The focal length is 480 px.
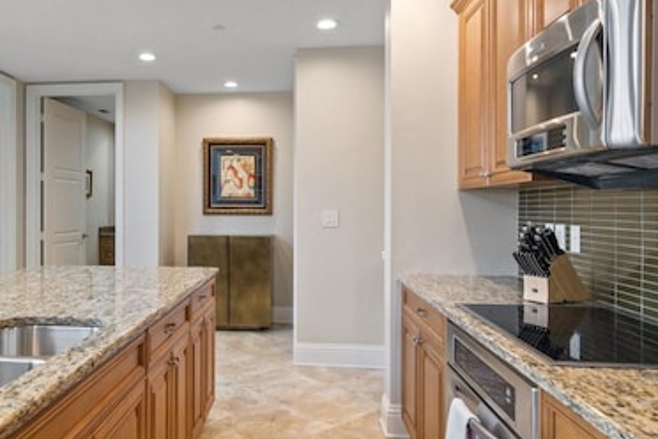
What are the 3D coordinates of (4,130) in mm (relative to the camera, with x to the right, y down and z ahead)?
(-3142, -865, 4164)

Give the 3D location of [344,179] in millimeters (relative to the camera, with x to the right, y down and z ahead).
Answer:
(81, -310, 3788)

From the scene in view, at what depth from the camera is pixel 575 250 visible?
228 cm

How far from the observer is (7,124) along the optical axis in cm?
417

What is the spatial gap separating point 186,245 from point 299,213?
1.88 meters

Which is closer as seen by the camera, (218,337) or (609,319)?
(609,319)

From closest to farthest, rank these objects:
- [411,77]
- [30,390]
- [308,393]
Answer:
[30,390] → [411,77] → [308,393]

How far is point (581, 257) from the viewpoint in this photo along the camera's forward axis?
2.24m

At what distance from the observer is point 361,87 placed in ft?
12.5

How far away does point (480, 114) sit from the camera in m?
2.45

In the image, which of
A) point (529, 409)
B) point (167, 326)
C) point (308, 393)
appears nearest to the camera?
point (529, 409)

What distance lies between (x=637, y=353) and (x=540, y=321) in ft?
1.23

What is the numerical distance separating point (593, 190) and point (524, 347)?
0.99 meters

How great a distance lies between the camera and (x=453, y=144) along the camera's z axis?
278cm

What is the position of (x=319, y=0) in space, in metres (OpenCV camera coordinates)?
(-0.08, -1.32, 2.90)

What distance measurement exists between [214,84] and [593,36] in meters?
4.01

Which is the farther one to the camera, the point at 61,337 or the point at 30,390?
the point at 61,337

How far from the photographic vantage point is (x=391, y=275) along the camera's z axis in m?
2.80

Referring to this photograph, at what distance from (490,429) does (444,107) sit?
1758 mm

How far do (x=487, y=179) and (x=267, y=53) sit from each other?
2.26 metres

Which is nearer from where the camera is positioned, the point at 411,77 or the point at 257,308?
the point at 411,77

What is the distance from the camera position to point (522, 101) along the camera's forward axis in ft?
6.10

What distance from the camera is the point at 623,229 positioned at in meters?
1.96
